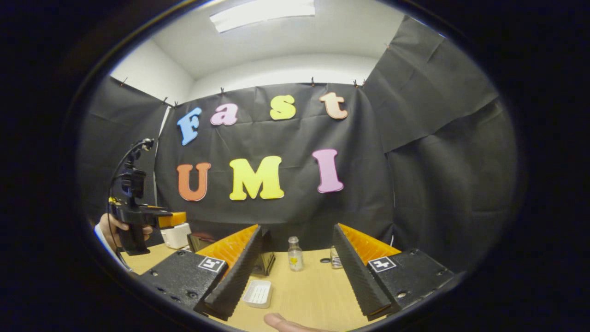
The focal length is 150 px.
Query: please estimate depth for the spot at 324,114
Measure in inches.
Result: 40.1 in
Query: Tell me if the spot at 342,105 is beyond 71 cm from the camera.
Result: yes
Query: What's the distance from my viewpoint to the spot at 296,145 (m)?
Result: 0.974 m
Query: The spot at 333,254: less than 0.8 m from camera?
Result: yes
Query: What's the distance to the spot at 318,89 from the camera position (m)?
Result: 1.094 m
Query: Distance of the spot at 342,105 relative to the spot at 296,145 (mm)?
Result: 542 mm
